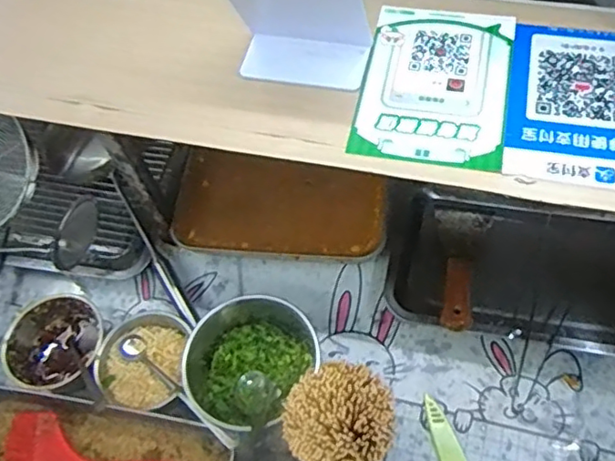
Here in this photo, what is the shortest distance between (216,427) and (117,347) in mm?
154

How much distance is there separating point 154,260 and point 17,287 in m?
0.184

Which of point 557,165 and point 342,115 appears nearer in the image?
point 557,165

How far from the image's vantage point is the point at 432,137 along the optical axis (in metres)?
0.484

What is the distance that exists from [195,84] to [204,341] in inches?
11.03

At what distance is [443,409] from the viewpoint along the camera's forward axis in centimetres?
62.2

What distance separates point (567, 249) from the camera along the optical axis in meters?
0.714

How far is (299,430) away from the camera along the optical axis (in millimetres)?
481

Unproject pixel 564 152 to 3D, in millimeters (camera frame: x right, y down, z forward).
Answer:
(204, -62, 459)

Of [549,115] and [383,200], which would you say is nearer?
[549,115]

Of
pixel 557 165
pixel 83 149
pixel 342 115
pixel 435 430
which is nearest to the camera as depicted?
pixel 557 165

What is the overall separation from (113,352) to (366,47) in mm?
416

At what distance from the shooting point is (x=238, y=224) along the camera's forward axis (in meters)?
0.750

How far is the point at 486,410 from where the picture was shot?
61.8cm

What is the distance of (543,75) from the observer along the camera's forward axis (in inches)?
19.74

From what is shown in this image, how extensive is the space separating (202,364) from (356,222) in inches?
9.38

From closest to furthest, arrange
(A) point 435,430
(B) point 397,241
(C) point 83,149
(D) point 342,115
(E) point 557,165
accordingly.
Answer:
(E) point 557,165 < (D) point 342,115 < (A) point 435,430 < (B) point 397,241 < (C) point 83,149

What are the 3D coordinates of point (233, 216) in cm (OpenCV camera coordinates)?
(-9.3, -1.8, 75.8)

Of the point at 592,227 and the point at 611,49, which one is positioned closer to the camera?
the point at 611,49

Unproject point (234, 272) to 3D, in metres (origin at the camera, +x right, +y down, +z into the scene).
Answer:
(-0.089, 0.052, 0.740)

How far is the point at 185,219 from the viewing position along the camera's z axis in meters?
0.762

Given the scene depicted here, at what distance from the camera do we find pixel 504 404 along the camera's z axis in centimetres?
61.8

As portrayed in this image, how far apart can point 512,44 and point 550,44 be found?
0.033m
